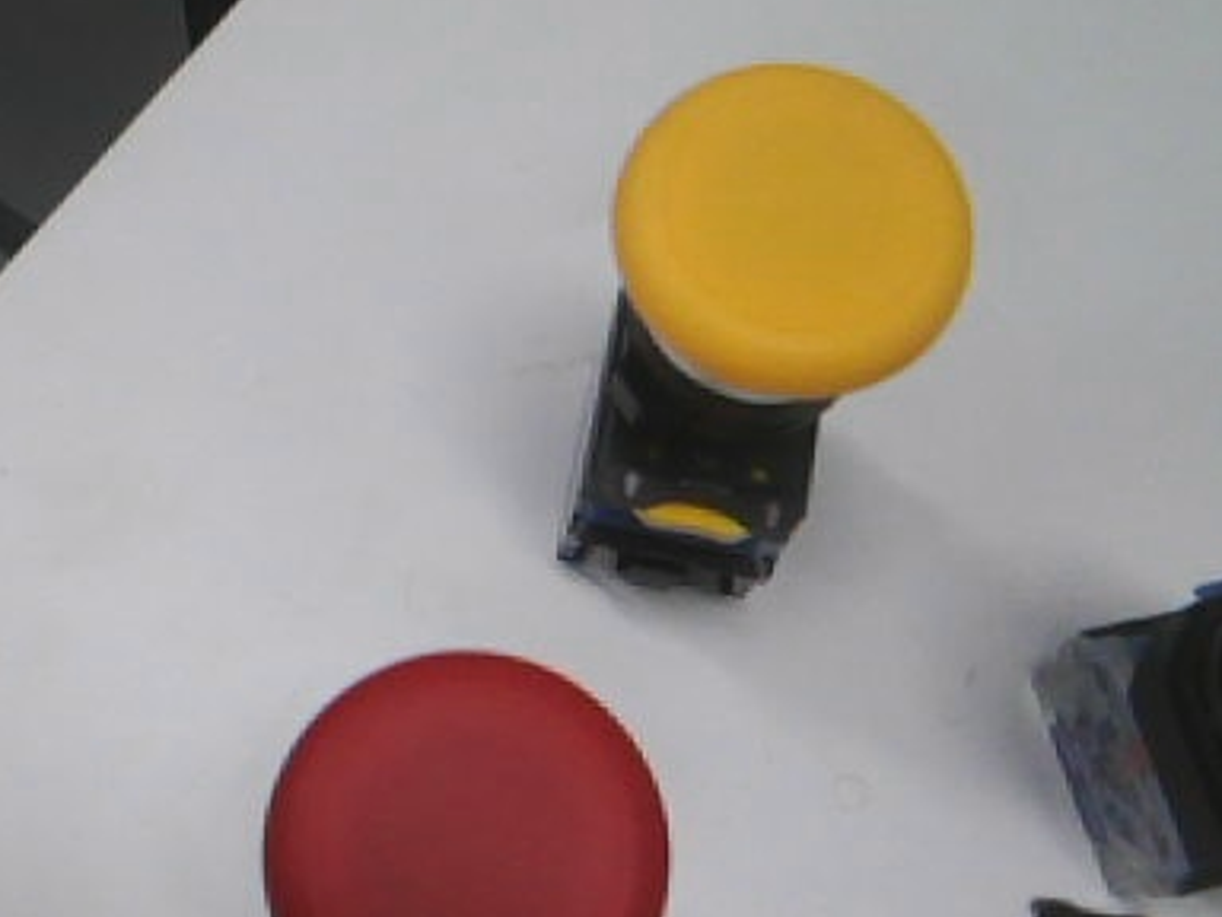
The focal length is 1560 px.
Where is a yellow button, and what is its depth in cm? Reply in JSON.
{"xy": [787, 205], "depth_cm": 16.5}
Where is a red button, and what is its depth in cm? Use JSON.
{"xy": [463, 842], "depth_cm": 14.5}
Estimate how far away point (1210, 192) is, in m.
0.26
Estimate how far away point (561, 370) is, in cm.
24.2
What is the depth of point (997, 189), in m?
0.26
